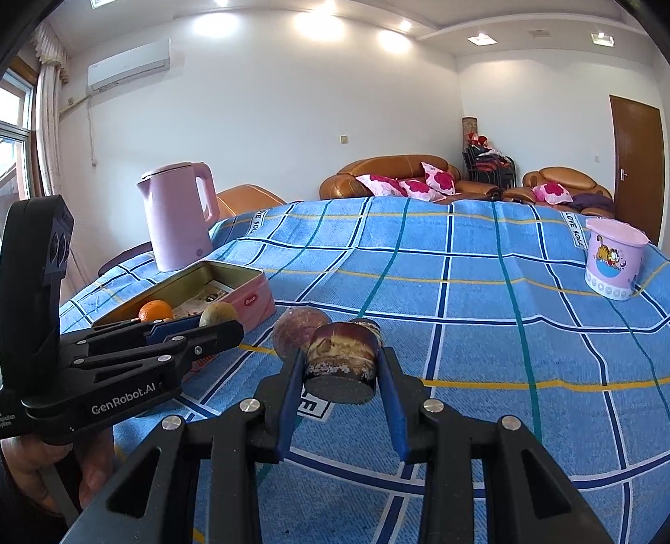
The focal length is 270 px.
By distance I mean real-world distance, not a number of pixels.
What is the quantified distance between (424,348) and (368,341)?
0.106m

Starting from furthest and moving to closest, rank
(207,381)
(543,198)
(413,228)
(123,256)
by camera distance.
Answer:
(543,198), (123,256), (413,228), (207,381)

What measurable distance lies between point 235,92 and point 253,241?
2312 millimetres

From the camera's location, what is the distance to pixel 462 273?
0.304m

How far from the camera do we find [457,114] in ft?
11.308

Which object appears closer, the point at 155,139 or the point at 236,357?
the point at 236,357

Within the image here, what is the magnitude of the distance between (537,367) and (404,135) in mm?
3507

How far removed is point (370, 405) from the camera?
16.0cm

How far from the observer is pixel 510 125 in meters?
2.946

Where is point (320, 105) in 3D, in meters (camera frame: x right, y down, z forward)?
(-0.153, -1.759, 2.407)

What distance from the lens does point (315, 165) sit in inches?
102.21

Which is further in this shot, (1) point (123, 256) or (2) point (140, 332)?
(1) point (123, 256)

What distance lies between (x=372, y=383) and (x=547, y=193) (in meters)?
3.451

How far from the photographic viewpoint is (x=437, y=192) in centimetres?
257.7

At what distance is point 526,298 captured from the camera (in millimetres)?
224

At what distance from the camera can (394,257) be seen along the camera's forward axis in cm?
37.3

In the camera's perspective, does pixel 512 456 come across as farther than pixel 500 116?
No

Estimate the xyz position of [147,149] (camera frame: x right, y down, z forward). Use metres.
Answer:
(-1.598, -1.070, 1.679)

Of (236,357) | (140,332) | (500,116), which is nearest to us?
(140,332)

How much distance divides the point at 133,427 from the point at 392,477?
0.195 m

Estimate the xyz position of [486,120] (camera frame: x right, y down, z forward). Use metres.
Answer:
(2.406, -2.483, 3.257)

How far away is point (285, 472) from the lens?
0.119 meters

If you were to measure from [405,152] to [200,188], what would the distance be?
3.145 meters
